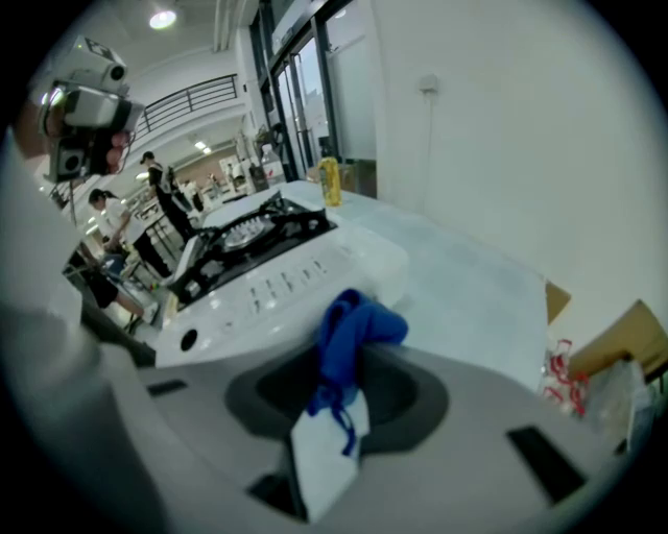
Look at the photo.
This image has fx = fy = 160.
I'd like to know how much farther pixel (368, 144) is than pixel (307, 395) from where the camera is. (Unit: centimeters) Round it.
127
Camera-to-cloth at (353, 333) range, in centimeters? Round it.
10
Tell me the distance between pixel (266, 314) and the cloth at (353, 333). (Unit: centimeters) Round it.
7
